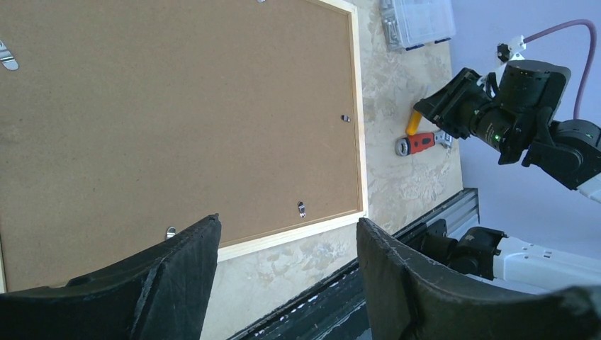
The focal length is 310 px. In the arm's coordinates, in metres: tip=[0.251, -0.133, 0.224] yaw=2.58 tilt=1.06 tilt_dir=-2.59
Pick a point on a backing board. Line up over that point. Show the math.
Backing board: at (176, 100)
Going straight down, the gripper lands at: (168, 204)
Error right in the image ≈ 0.003 m
Error up in the image ≈ 0.107 m
Image right, in the arm's axes = (cos(yaw), sin(yaw)) = (cos(2.58), sin(2.58)) = (-0.846, 0.533)
Image up, in the arm's axes = (-sin(yaw), cos(yaw)) = (-0.533, -0.846)
Move = error right × image right + error up × image up = 0.003 × (-0.846, 0.533) + 0.107 × (-0.533, -0.846) = (-0.060, -0.089) m
Target = tip + move = (0.251, -0.133) + (-0.060, -0.089) = (0.191, -0.222) m
Length of the move = √((-0.060)² + (-0.089)²) = 0.107 m
Lined up to begin with (within 0.02 m)? 0.107 ≥ 0.02, so no
